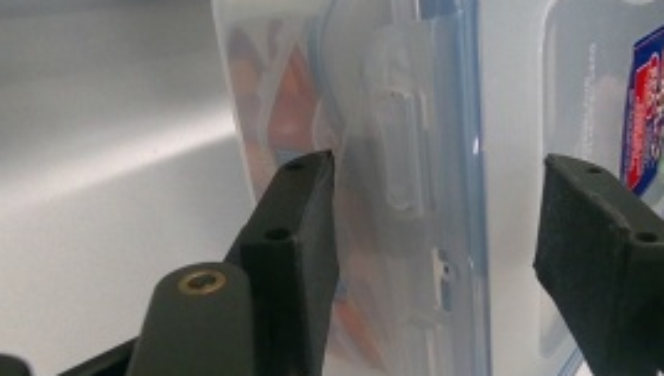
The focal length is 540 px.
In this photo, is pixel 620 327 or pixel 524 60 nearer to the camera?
pixel 620 327

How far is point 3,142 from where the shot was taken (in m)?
0.142

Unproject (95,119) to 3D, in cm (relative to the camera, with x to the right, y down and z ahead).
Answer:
(-6.4, -1.8, 15.8)

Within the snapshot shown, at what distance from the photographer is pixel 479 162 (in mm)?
100

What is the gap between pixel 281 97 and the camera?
0.467 feet

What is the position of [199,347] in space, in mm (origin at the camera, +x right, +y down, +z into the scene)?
(-16, 19, 66)

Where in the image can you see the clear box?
(499, 134)

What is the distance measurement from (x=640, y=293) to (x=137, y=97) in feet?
0.476

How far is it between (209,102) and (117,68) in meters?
0.028

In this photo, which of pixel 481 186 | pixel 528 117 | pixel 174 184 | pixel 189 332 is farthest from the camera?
pixel 174 184

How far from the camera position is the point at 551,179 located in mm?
109

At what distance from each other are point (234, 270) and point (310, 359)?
19 millimetres

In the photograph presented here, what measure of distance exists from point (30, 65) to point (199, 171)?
1.98 inches

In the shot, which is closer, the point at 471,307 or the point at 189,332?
the point at 189,332

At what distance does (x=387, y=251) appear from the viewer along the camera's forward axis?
4.90 inches

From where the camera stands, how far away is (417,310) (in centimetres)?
12.4

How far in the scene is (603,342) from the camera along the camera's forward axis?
0.082m

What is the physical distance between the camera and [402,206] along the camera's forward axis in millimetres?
113
